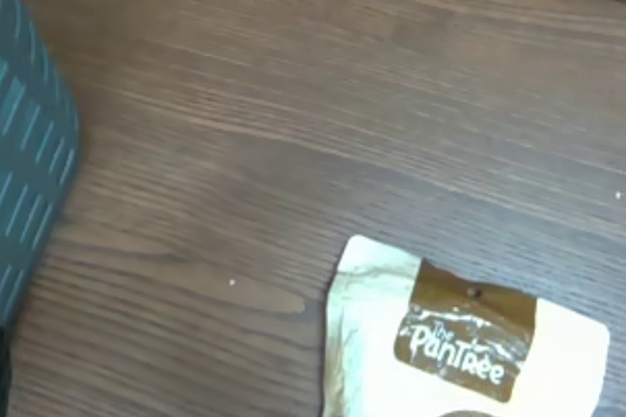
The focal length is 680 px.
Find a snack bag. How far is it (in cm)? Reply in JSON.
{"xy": [467, 364], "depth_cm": 35.7}
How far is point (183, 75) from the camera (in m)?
0.437
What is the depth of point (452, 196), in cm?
41.1
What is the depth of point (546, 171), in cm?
41.8
